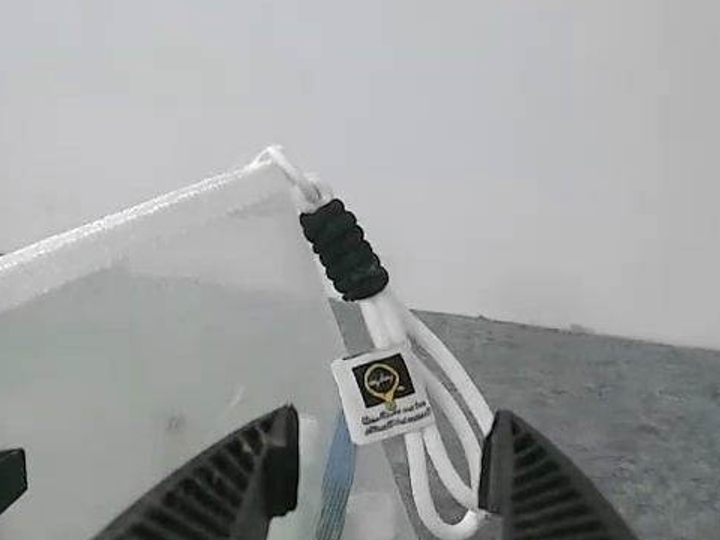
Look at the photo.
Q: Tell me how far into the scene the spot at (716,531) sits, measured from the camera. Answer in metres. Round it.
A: Depth: 0.32 metres.
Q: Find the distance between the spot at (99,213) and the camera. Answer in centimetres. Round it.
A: 58 centimetres, roughly.
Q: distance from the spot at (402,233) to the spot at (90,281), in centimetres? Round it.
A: Around 35 centimetres.
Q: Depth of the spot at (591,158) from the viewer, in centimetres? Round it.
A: Somewhere near 43 centimetres.
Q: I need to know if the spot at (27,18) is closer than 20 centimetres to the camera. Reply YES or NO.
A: NO
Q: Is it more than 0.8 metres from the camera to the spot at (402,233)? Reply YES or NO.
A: NO
